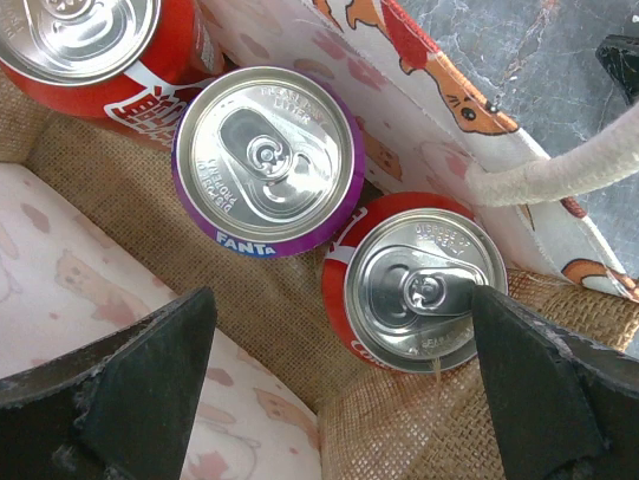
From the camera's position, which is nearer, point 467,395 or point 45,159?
point 467,395

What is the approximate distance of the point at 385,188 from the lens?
23.4cm

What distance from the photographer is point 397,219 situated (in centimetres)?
14.4

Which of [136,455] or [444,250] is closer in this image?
[136,455]

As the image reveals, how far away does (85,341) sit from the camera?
7.06 inches

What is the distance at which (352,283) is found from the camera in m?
0.144

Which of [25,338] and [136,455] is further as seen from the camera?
[25,338]

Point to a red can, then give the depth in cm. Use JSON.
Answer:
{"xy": [76, 18], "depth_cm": 13.7}

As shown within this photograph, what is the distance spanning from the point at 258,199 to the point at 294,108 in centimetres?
3.0

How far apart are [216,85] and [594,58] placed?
23.5cm

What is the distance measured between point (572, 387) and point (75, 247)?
8.18 inches

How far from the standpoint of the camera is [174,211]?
9.85 inches

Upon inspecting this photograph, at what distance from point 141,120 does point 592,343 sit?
15.5 cm

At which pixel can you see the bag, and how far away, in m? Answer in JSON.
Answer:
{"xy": [259, 307], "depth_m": 0.256}

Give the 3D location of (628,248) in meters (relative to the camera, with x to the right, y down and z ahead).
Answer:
(0.188, 0.005, 0.266)

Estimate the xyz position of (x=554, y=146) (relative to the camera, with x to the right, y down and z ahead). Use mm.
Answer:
(138, -55, 261)

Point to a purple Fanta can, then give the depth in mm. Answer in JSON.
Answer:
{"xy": [267, 160], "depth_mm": 141}

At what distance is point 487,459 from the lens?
4.64 inches

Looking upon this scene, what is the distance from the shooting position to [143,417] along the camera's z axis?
0.326 ft

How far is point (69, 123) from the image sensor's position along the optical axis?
0.793 ft
